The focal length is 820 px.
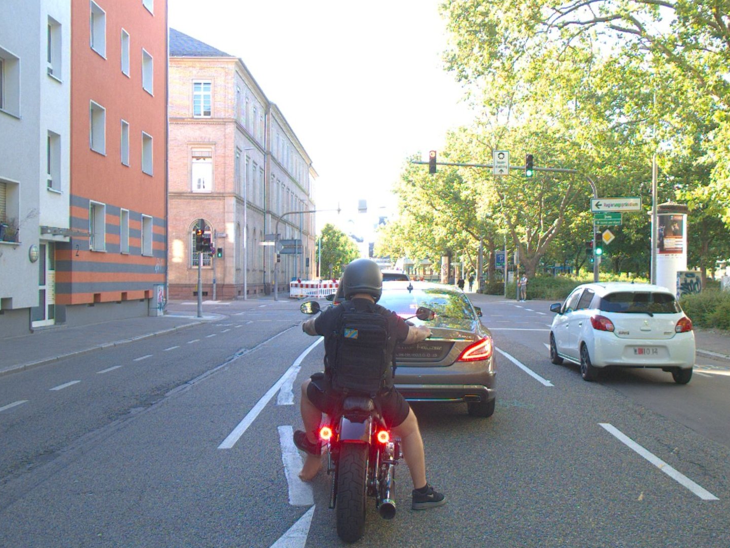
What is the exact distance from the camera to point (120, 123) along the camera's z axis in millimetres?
26182

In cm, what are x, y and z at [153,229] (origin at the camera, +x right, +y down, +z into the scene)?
(-767, -153, 2998)

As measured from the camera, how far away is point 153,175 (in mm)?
29886

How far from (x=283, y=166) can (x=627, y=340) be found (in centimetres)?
6056

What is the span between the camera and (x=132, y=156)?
2746 cm

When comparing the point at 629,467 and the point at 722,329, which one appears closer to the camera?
the point at 629,467

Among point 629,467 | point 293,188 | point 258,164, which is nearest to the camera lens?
point 629,467

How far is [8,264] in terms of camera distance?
18.5 m

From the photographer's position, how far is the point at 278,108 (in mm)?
61595

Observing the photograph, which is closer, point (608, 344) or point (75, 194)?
point (608, 344)

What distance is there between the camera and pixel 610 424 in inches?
336

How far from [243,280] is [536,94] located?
31.4m

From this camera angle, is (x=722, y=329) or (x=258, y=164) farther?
(x=258, y=164)

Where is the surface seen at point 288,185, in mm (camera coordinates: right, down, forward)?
(-6768, -7488, 72639)

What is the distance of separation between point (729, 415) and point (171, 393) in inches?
281

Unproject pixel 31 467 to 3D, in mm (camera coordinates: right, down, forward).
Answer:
(-2803, 1545, 6998)

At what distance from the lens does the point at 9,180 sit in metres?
18.6

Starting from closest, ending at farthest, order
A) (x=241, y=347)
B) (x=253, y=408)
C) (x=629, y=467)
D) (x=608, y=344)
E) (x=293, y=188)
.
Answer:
(x=629, y=467) < (x=253, y=408) < (x=608, y=344) < (x=241, y=347) < (x=293, y=188)

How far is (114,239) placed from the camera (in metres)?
25.6

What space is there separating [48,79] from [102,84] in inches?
148

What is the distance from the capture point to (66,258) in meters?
22.4

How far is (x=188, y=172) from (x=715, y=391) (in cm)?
4123

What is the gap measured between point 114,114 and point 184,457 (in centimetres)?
2046
